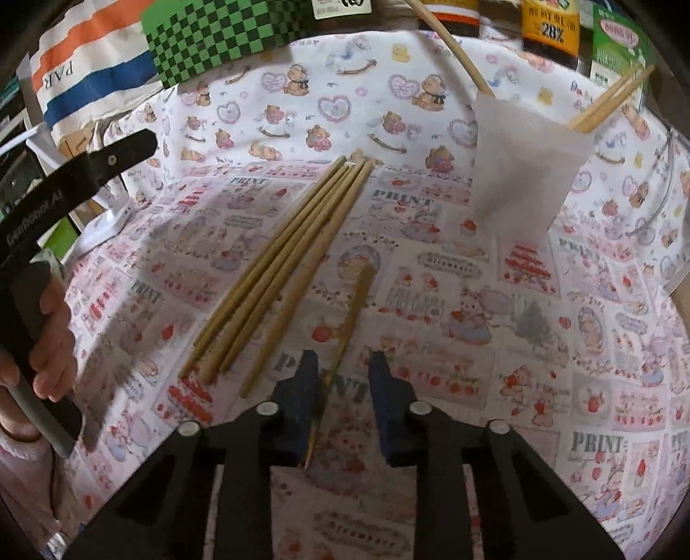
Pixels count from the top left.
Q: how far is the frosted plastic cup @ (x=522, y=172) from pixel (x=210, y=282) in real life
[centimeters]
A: About 23.1 cm, straight-line.
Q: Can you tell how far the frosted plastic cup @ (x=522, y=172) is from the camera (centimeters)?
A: Depth: 12.8 cm.
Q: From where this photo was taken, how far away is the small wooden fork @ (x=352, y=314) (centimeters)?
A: It's about 15.2 cm away.
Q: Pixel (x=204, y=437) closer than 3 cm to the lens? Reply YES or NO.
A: NO
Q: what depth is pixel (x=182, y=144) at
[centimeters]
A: Around 29.1 cm.
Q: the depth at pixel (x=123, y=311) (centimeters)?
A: It's about 17.3 cm away.
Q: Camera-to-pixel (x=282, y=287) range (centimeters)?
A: It's roughly 16.8 cm from the lens.
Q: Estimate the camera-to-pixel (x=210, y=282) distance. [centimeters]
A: About 17.9 cm.
